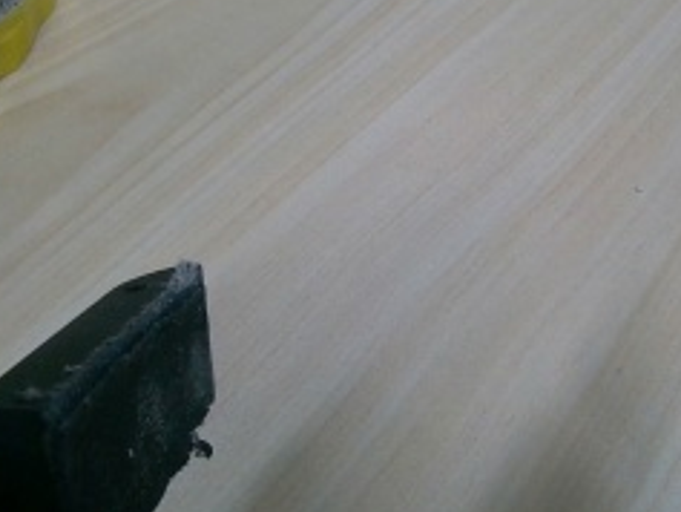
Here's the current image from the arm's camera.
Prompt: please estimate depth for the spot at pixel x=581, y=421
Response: 12.3 cm

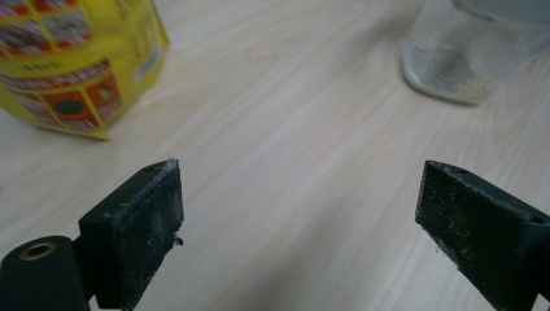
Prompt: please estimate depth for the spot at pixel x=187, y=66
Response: 20.8 cm

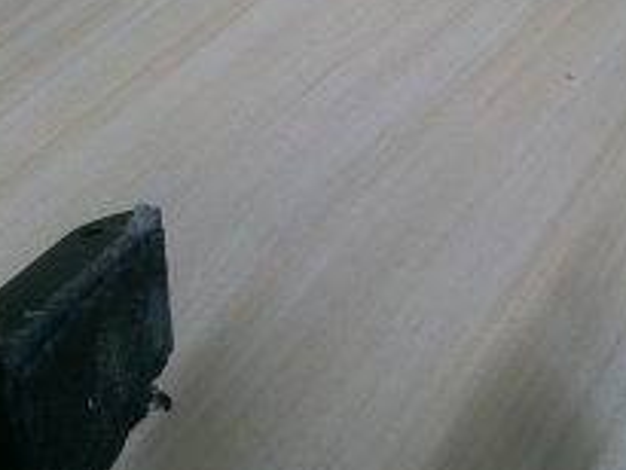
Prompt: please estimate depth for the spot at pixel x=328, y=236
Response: 12.8 cm

